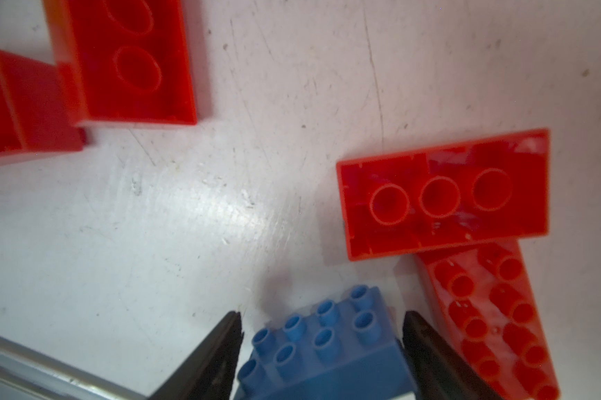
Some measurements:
To grasp the red lego near [460, 194], the gripper must open about 3.1 cm.
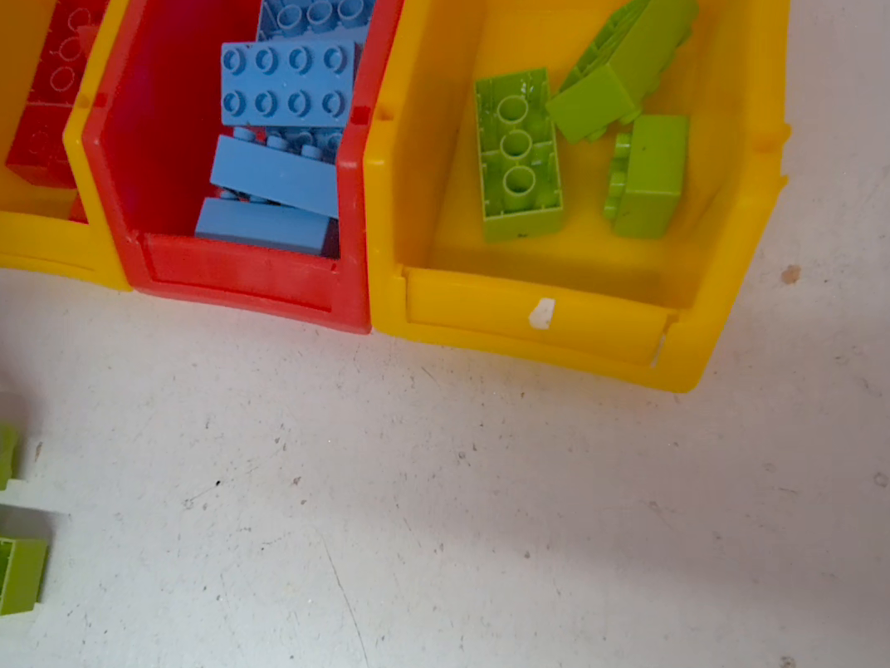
To grasp the green brick near [520, 174], the gripper must open about 3.2 cm.
